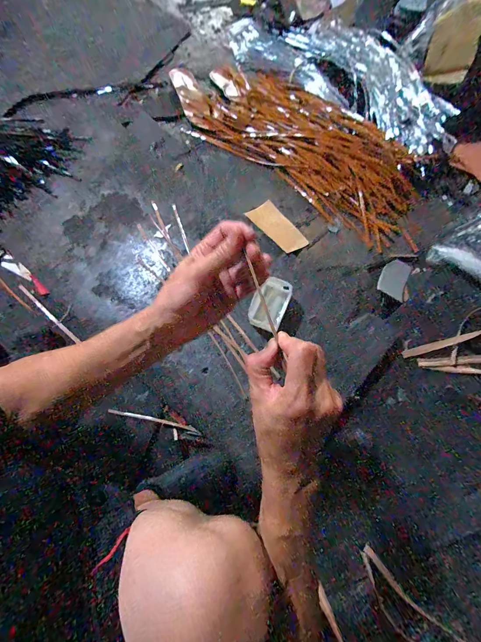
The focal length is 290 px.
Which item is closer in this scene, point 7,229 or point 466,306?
point 466,306

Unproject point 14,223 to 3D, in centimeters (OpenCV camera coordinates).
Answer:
(-58.8, -25.3, 75.8)

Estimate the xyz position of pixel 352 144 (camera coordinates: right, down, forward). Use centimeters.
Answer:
(28.0, -44.0, 72.9)

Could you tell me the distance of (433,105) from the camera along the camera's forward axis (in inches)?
26.39

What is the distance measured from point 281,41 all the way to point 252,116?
0.939 feet

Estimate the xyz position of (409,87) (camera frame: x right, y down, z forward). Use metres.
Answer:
(0.404, -0.555, 0.695)

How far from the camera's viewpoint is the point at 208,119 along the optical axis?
2.649 ft

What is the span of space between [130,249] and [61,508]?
0.580m

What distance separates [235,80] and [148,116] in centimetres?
27.0

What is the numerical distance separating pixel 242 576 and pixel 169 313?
0.240m

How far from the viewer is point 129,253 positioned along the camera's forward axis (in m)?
0.711

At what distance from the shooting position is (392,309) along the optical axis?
2.143 ft

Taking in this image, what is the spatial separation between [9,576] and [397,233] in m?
0.832

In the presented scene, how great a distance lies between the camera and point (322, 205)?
2.365ft

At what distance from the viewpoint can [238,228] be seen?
0.918 feet

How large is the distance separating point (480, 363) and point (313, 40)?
99.4cm

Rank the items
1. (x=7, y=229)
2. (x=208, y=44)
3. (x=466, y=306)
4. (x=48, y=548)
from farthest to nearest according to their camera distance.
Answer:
1. (x=208, y=44)
2. (x=7, y=229)
3. (x=466, y=306)
4. (x=48, y=548)

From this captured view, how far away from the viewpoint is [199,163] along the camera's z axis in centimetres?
80.8

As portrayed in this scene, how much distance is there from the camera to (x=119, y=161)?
2.641 ft

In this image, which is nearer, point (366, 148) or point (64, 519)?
point (64, 519)

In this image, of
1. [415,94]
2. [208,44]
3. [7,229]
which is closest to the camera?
[415,94]

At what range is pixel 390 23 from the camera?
841 millimetres

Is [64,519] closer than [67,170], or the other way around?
[64,519]
